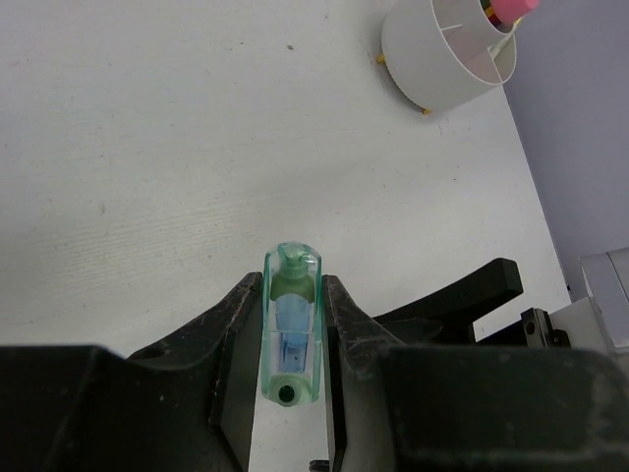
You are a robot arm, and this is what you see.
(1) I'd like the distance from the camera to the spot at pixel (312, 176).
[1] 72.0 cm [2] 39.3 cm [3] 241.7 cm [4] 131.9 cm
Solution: 2
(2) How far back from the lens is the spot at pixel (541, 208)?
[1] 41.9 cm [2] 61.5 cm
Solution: 2
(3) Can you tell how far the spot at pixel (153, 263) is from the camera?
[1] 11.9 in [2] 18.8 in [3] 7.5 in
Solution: 1
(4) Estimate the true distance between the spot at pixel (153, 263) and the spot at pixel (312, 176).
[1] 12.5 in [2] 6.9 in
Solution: 2
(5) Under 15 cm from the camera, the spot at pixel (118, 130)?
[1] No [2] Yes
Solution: 1
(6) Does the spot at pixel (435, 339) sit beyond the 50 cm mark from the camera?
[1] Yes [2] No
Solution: 2
